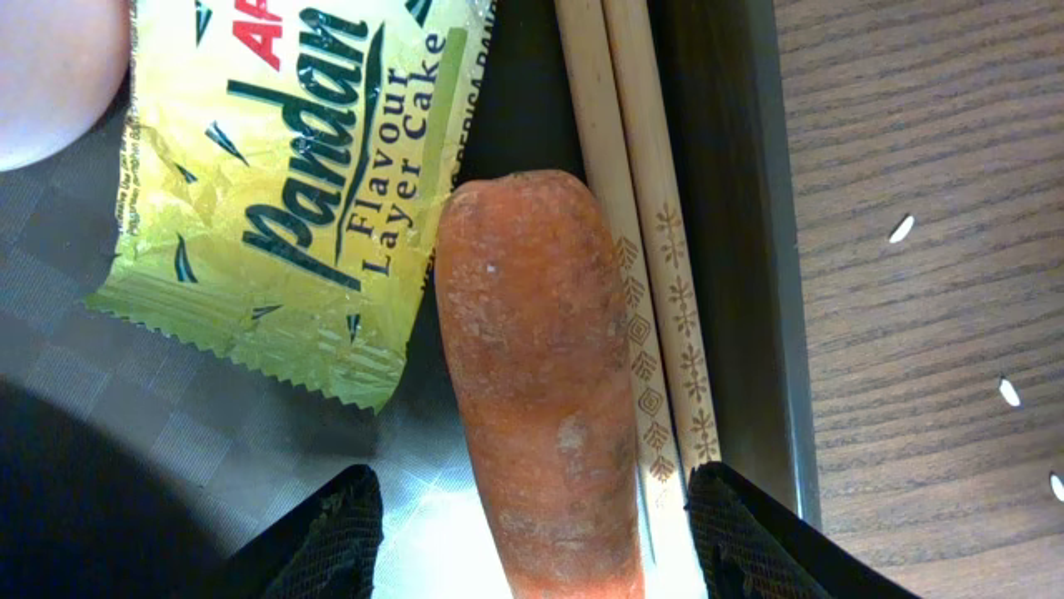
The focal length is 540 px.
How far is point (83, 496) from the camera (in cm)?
10.3
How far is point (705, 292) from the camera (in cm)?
10.0
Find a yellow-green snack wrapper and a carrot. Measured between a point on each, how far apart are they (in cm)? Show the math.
Yellow-green snack wrapper: at (301, 107), depth ≈ 8.6 cm
Carrot: at (529, 298), depth ≈ 7.1 cm
Difference in the image plane ≈ 4.8 cm
Depth difference = 8.6 − 7.1 = 1.5 cm
Straight-line distance = √(difference in the image plane² + depth difference²) = √(4.8² + 1.5²) = 5.0 cm
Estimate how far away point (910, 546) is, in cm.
12.0
